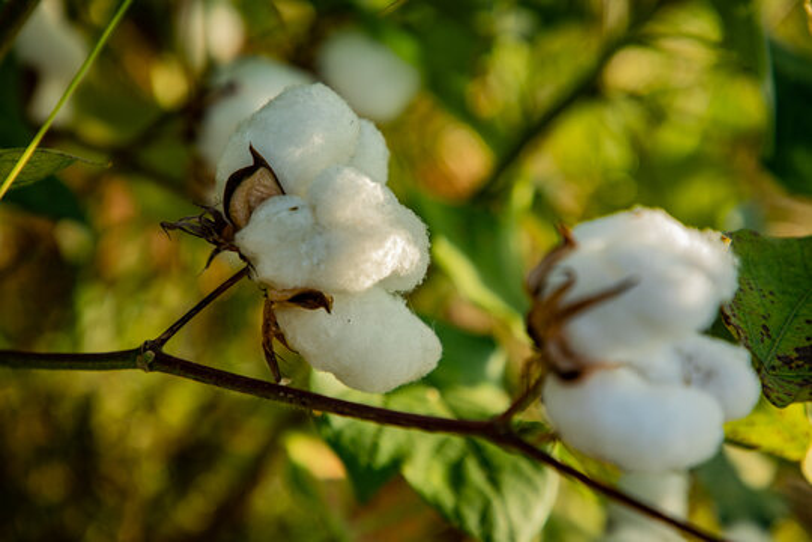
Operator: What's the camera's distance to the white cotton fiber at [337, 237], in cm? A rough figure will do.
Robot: roughly 32 cm
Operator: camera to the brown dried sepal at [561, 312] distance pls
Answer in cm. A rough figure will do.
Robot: roughly 30 cm
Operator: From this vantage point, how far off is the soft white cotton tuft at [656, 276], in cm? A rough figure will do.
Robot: roughly 29 cm
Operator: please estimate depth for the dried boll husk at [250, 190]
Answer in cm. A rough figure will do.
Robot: roughly 33 cm
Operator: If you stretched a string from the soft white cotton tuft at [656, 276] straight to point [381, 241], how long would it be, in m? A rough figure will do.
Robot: roughly 0.07 m
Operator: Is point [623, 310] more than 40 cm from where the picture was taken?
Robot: nope
